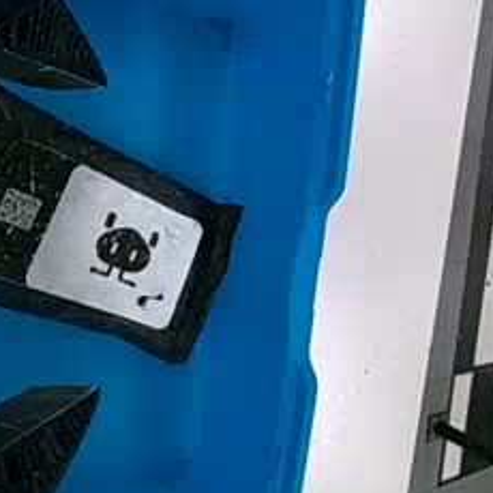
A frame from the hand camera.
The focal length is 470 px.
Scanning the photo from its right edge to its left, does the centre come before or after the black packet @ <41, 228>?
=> before
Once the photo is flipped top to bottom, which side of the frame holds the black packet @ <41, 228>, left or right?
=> left
